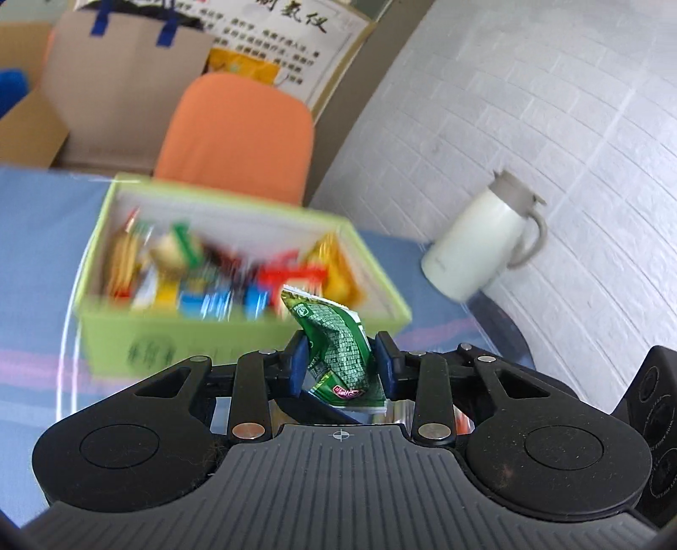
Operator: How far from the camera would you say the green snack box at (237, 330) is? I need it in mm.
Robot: Its depth is about 209 millimeters.
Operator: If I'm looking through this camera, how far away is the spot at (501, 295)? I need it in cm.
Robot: Approximately 62.2 centimeters.
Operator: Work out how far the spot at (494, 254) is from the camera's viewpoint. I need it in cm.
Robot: Depth: 54.0 centimeters.
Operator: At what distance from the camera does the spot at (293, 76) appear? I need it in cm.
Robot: Around 90.7 centimeters.
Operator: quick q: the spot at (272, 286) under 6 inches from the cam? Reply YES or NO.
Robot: NO
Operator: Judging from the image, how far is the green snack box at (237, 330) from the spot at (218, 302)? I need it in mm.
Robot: About 25 millimeters apart.
